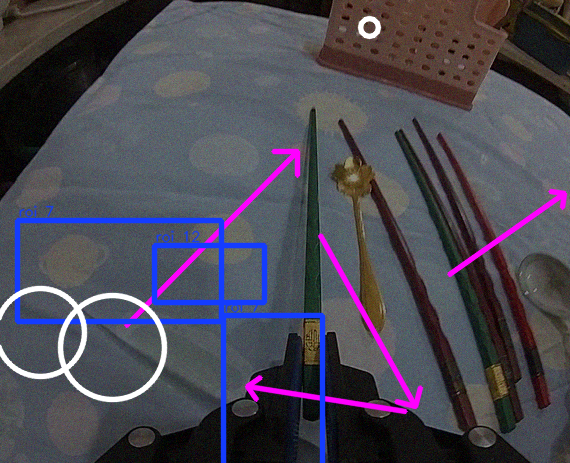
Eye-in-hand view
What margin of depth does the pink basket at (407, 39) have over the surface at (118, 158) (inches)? Around 2.9 inches.
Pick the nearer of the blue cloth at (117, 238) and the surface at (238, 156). The blue cloth at (117, 238).
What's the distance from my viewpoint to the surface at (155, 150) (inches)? Around 8.8 inches.
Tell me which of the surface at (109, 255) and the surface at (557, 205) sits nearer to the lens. The surface at (109, 255).
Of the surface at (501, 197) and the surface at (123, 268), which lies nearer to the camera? The surface at (123, 268).
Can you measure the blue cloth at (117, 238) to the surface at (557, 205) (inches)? Around 14.6 inches.
